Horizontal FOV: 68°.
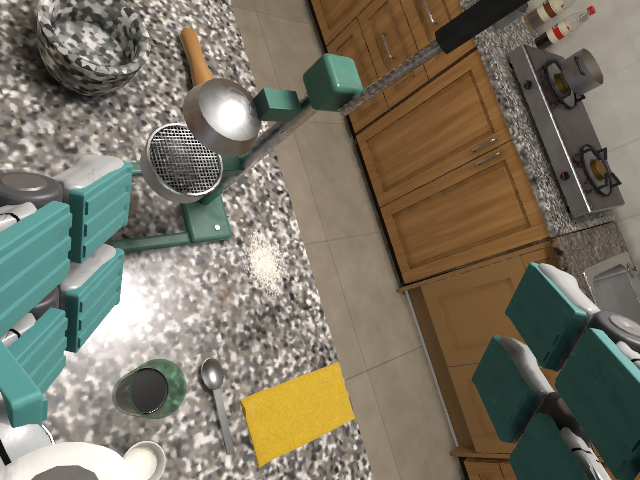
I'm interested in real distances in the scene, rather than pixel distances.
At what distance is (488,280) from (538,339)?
1.926 metres

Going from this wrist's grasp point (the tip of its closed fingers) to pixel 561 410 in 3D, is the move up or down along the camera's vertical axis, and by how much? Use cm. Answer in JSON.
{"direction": "down", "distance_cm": 3.3}

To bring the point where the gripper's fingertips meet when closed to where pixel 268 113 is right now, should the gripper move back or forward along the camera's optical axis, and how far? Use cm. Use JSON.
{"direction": "forward", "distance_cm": 40.0}

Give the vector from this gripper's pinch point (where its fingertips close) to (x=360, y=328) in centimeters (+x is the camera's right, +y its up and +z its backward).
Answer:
(18.1, -38.2, -195.7)

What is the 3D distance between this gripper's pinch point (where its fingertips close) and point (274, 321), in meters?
0.728

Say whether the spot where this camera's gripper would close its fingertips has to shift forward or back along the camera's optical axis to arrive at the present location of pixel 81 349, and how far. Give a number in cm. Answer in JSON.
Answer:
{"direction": "forward", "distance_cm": 50.8}

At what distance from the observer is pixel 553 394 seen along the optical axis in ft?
0.433

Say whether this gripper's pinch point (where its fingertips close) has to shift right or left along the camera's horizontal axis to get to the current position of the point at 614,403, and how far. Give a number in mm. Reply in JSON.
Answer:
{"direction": "right", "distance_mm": 63}

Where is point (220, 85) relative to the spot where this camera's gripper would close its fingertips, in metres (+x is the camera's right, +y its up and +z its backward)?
(-0.112, 0.188, -0.384)

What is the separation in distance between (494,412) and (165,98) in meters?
0.856

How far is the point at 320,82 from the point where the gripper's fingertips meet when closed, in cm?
43.1

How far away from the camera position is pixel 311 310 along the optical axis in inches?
36.12

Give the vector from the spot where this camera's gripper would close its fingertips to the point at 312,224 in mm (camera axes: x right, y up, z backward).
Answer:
(-34, 83, -1976)

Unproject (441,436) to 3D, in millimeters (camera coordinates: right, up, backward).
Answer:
(568, -918, -2203)

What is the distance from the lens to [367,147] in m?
2.325

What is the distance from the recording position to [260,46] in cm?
227.7

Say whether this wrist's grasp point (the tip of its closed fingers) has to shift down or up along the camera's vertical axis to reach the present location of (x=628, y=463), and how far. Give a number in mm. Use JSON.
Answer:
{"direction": "down", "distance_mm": 32}

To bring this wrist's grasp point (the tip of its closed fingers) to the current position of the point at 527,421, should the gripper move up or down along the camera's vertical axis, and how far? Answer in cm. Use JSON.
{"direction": "down", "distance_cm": 3.9}

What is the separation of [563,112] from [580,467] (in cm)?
202.7

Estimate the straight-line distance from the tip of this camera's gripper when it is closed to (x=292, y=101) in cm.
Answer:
45.3
